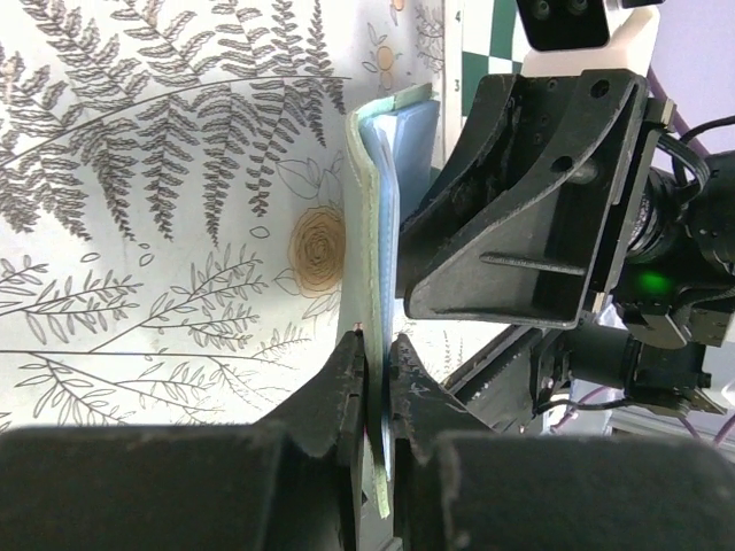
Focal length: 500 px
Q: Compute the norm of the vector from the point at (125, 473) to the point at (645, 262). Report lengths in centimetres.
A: 31.6
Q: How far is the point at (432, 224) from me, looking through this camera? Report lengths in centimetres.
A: 19.7
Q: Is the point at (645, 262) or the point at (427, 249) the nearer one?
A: point at (427, 249)
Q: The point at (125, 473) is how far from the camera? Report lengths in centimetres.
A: 3.2
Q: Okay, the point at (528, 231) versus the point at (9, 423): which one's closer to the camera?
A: point at (9, 423)
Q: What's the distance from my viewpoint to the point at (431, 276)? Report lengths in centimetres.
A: 16.9
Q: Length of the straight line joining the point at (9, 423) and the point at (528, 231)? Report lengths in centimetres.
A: 17.9
